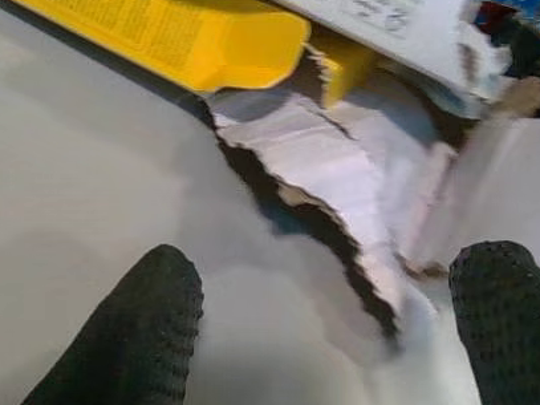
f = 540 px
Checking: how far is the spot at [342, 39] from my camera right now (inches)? 6.3in
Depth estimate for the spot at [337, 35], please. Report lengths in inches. 6.3in
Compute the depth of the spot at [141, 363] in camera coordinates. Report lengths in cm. 6.9cm
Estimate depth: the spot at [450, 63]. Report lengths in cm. 14.6cm
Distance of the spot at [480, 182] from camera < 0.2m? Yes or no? yes
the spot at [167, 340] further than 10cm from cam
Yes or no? no
